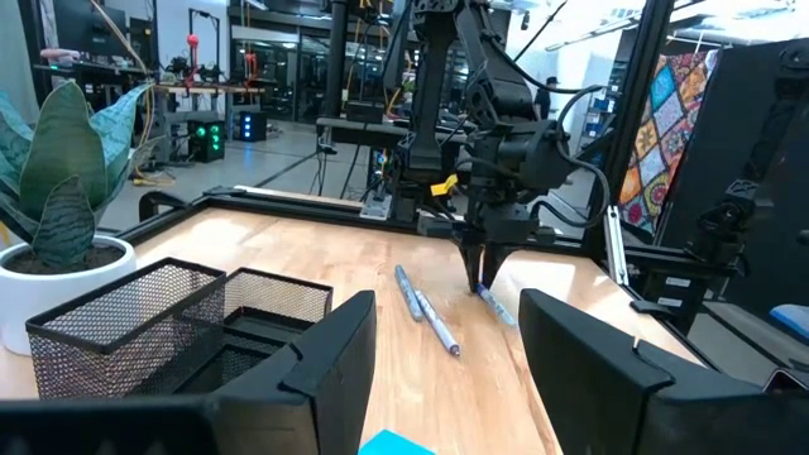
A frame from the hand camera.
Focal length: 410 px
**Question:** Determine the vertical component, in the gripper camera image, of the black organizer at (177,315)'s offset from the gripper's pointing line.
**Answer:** It's 11.5 cm down.

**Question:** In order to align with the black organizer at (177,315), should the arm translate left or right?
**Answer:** The black organizer at (177,315)? left.

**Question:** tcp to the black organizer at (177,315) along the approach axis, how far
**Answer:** 17.9 cm.

